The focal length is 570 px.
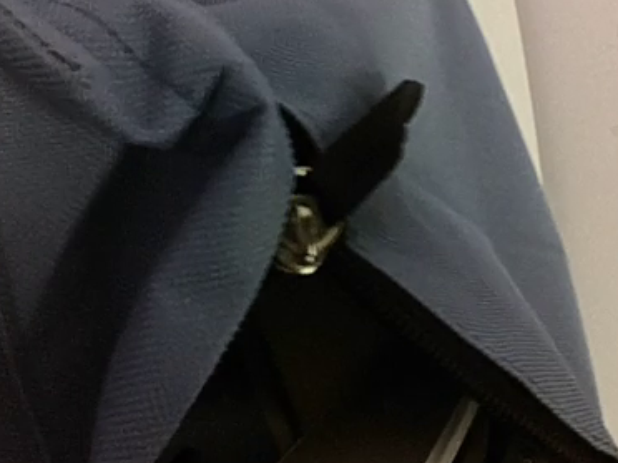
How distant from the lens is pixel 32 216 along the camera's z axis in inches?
3.25

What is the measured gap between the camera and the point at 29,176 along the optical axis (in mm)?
81

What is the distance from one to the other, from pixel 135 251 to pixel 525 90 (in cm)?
55.5

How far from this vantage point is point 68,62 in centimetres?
7.8

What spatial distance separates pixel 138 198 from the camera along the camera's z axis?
8.8 cm

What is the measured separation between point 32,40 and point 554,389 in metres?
0.102

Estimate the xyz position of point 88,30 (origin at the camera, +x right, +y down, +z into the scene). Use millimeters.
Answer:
(-35, -31, 81)

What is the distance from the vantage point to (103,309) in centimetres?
9.1

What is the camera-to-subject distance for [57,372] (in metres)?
0.088

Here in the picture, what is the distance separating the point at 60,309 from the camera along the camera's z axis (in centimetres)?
8.8

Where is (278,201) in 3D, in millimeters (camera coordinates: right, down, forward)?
(-4, -4, 81)

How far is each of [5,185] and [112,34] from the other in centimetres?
2.9

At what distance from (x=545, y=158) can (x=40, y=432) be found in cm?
61.4

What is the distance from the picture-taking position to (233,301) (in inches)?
3.13

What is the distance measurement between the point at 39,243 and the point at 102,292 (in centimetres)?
1.3

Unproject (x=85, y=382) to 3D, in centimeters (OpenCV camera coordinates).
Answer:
(-3.9, 2.6, 9.1)

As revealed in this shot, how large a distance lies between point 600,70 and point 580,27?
0.177 ft

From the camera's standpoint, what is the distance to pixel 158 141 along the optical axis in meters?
0.086
